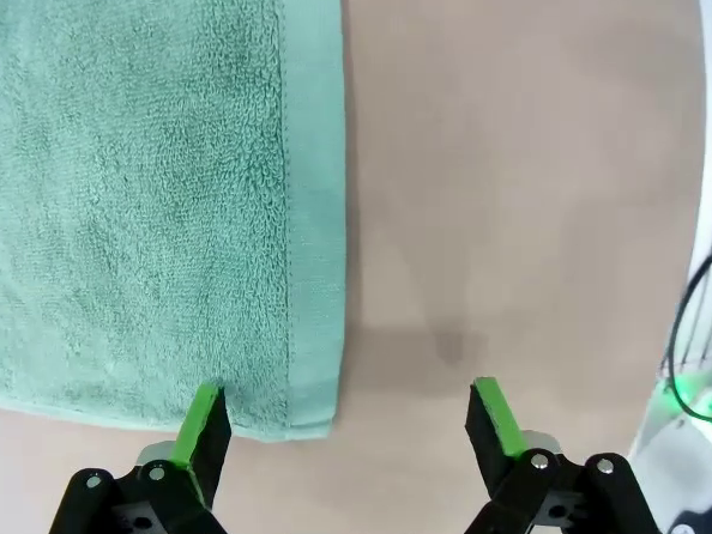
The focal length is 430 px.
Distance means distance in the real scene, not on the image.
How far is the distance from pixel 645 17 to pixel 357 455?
0.205 m

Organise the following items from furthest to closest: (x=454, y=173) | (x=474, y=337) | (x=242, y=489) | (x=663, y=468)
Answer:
(x=663, y=468) → (x=242, y=489) → (x=474, y=337) → (x=454, y=173)

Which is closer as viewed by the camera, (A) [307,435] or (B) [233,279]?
(B) [233,279]

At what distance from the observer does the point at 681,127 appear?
0.123 meters

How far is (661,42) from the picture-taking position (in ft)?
0.371

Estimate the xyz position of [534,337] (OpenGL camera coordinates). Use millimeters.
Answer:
(66, -26, -152)

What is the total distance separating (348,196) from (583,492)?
0.107 m

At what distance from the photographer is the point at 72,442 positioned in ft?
0.568

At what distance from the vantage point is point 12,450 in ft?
0.589

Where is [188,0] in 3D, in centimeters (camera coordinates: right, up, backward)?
(-5.1, 8.3, -11.0)

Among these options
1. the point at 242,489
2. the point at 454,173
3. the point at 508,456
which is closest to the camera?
the point at 508,456

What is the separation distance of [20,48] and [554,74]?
187 millimetres

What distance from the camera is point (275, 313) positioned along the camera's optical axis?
146 mm

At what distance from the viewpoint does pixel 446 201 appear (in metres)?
0.135

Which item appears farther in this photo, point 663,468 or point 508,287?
point 663,468

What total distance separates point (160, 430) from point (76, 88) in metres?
0.142

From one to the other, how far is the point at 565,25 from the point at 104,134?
156 millimetres

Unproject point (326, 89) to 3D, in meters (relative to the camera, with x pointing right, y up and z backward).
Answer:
(-0.009, 0.053, -0.122)

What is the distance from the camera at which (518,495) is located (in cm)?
8.3

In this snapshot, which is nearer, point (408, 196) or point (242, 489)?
point (408, 196)

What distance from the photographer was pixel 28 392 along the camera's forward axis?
16.3cm

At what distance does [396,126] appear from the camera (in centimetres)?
12.6

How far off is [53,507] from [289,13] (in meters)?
0.297
